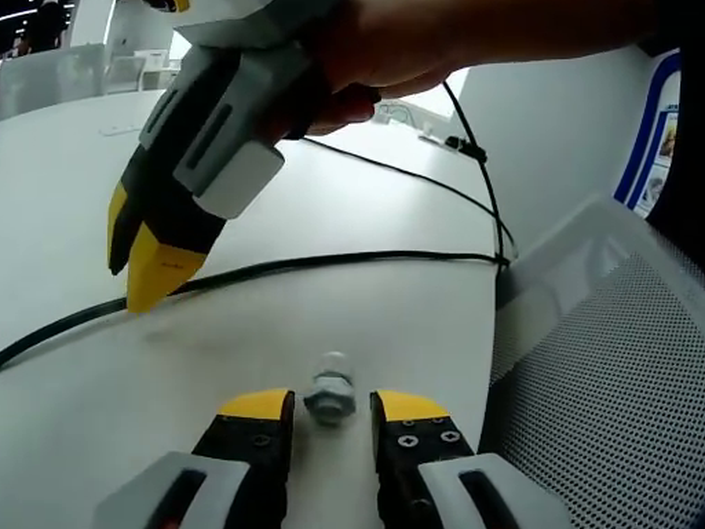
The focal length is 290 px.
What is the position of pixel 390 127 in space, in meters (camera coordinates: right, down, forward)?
(0.188, -0.648, 1.272)

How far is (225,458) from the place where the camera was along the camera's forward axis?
5.7cm

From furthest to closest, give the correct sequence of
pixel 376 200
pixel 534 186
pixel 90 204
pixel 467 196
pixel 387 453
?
1. pixel 534 186
2. pixel 467 196
3. pixel 376 200
4. pixel 90 204
5. pixel 387 453

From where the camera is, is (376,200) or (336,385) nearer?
(336,385)

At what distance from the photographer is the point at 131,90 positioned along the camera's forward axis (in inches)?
82.83

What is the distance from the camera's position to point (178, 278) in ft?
0.368

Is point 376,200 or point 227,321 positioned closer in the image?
point 227,321

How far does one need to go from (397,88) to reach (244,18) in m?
0.090

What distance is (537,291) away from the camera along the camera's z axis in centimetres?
29.0

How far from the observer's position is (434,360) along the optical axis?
17.8 centimetres

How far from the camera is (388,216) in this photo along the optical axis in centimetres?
34.0

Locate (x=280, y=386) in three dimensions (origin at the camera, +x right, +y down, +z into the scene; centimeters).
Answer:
(-3.4, 6.0, 13.0)

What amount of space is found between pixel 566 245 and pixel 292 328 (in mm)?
316

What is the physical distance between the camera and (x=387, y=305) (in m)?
0.209

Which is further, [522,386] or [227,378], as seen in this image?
[522,386]

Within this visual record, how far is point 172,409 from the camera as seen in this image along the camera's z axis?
0.322 feet

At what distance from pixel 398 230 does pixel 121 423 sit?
299 millimetres

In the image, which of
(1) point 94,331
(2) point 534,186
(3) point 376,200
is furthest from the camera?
(2) point 534,186

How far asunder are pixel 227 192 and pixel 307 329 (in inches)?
3.84

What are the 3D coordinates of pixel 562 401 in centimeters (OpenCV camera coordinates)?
(14.6, 9.3, 14.5)

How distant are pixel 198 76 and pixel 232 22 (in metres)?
0.036

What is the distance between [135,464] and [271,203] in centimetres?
25.2

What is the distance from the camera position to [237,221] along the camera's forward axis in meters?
0.233
